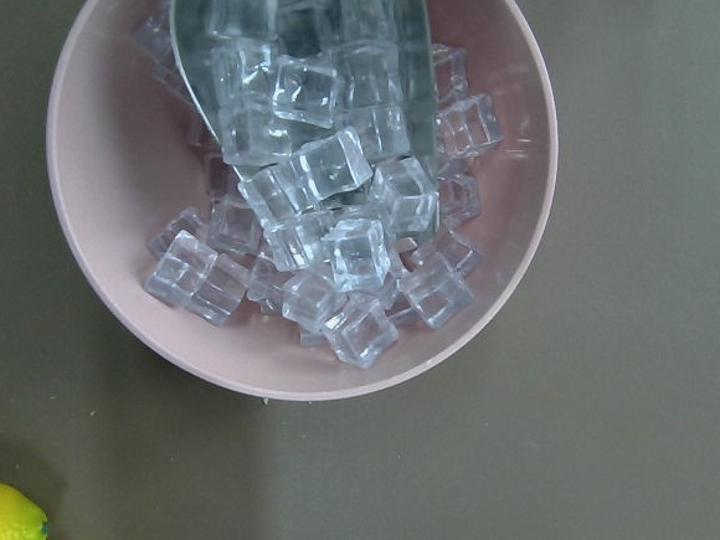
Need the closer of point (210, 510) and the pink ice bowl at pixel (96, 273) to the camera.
The pink ice bowl at pixel (96, 273)

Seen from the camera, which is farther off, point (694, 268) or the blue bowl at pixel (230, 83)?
Can't see any blue bowl

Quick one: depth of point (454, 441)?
Approximately 33.7 centimetres

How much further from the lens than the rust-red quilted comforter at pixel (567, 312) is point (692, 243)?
Not in view

